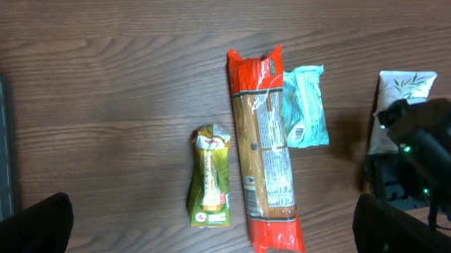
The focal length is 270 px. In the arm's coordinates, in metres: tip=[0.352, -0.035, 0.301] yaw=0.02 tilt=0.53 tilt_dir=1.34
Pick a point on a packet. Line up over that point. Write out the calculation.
Packet: pixel (255, 73)
Spot straight below the gripper: (176, 148)
Gap right in the image ≈ 0.104 m
Gap up in the image ≈ 0.108 m
Image right, in the arm's axes = (cos(yaw), sin(yaw)) = (cos(0.02), sin(0.02)) = (1.000, 0.020)
Image up, in the arm's axes = (-sin(yaw), cos(yaw)) = (-0.020, 1.000)
Move = gap right × image right + gap up × image up = 0.104 × (1.000, 0.020) + 0.108 × (-0.020, 1.000) = (0.102, 0.110) m
New position = tip + move = (0.352, -0.035) + (0.102, 0.110) = (0.454, 0.075) m
Length of the move = √(0.102² + 0.110²) = 0.150 m
Already lined up (within 0.02 m)? 0.150 ≥ 0.02, so no
